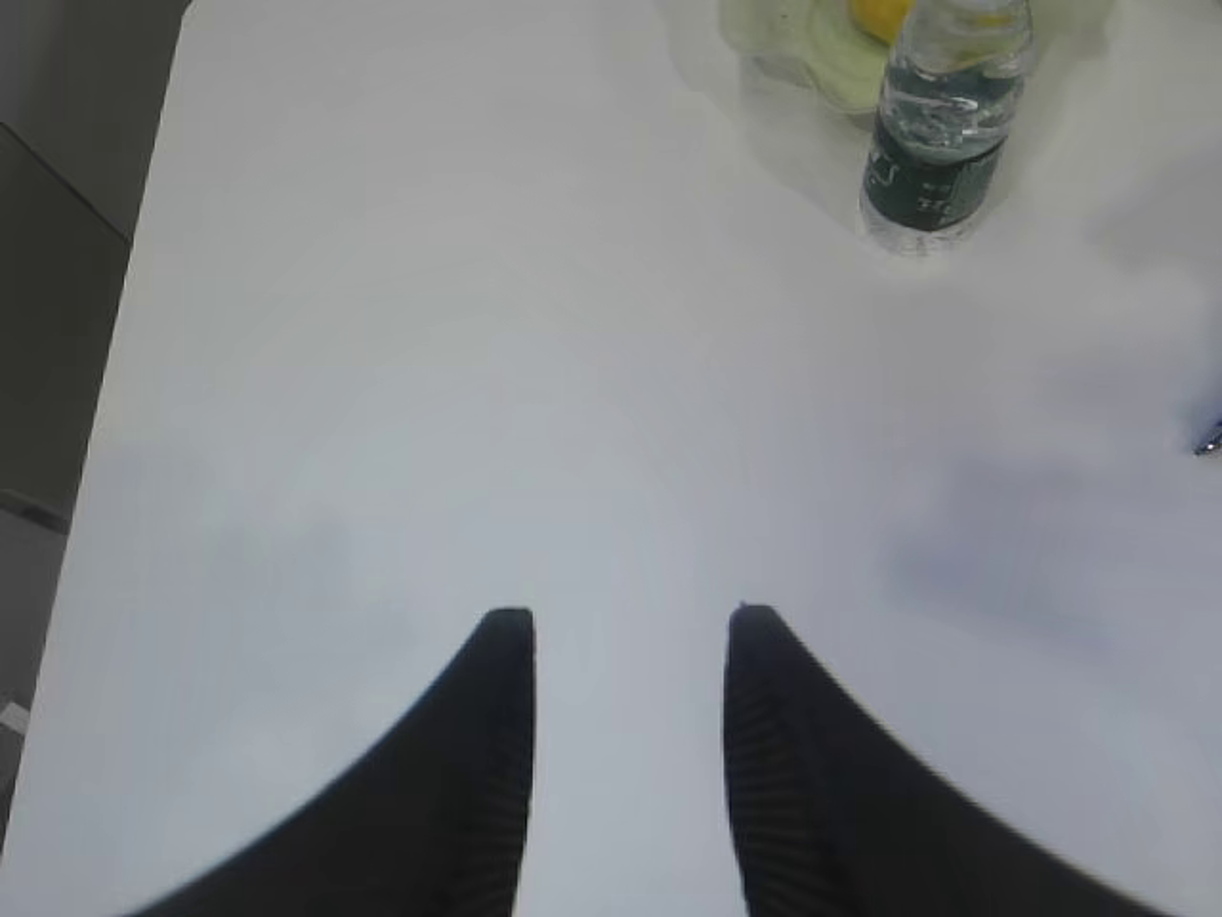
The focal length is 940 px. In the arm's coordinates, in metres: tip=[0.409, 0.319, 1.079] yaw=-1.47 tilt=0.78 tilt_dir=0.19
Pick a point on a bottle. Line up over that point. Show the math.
Bottle: at (961, 56)
Going straight down, the gripper lands at: (685, 790)
Offset right in the image ≈ 0.122 m
Offset up in the image ≈ 0.273 m
Image right, in the arm's axes = (cos(yaw), sin(yaw)) = (cos(-1.47), sin(-1.47)) = (0.101, -0.995)
Image up, in the arm's axes = (-sin(yaw), cos(yaw)) = (0.995, 0.101)
Move = offset right × image right + offset up × image up = 0.122 × (0.101, -0.995) + 0.273 × (0.995, 0.101) = (0.284, -0.094) m
Goal = tip + move = (0.409, 0.319) + (0.284, -0.094) = (0.693, 0.225) m
Distance to move = √(0.284² + (-0.094)²) = 0.299 m
Lined up before moving (within 0.02 m)? 0.299 ≥ 0.02, so no
